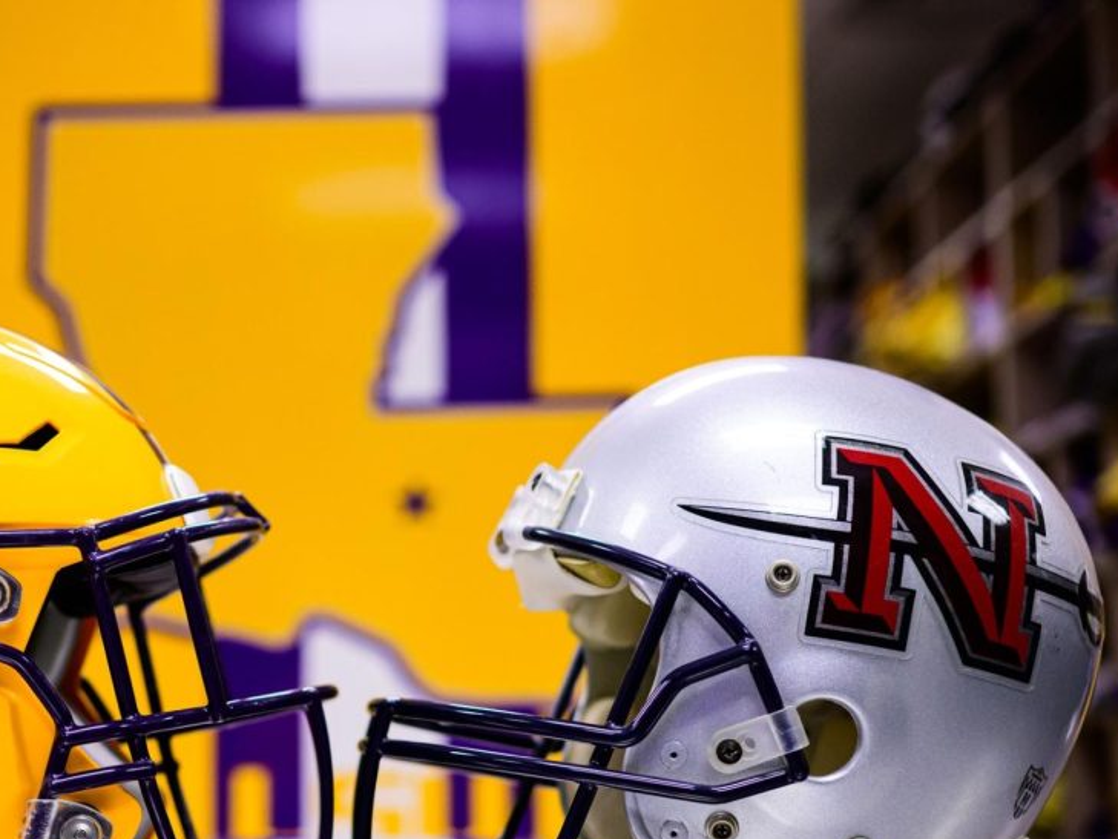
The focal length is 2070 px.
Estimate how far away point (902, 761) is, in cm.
83.4
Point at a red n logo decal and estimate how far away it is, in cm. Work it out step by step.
Pixel: (934, 549)
Opposite edges: (684, 505), (1100, 615)
Span in the image = √((1100 − 684)² + (615 − 505)²) = 430 px
Actual span ≈ 17.4 cm
Distance = focal length × actual span ÷ span in the image = 2070 × 17.4 ÷ 430 = 83.8 cm
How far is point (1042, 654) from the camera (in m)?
0.850
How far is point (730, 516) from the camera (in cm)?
84.0
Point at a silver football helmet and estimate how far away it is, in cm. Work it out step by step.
Pixel: (779, 646)
Opposite edges: (359, 778), (1089, 552)
Span in the image = √((1089 − 359)² + (778 − 552)²) = 764 px
Actual span ≈ 31.0 cm
Distance = focal length × actual span ÷ span in the image = 2070 × 31.0 ÷ 764 = 84.0 cm
